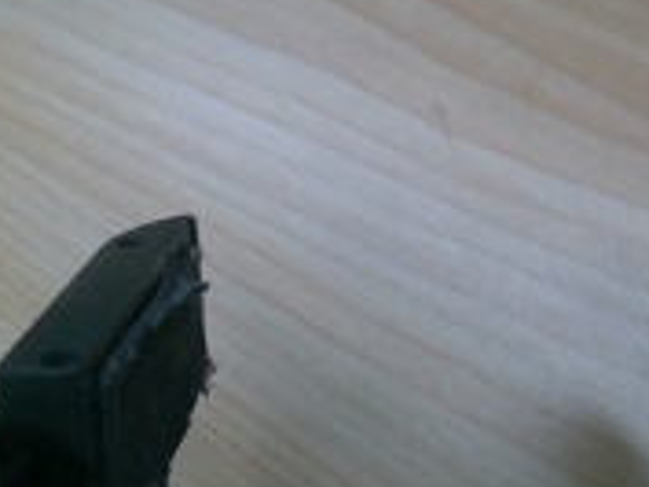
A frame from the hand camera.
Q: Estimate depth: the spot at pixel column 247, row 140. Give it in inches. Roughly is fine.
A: 6 in, roughly.
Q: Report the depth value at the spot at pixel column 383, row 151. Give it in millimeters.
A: It's roughly 145 mm from the lens.
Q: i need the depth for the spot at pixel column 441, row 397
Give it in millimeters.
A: Roughly 123 mm from the viewpoint.
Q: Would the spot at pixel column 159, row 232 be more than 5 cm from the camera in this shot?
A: Yep.
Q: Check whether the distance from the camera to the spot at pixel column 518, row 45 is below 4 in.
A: Nope.
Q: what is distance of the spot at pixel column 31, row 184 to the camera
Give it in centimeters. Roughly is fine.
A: Maybe 15 cm.
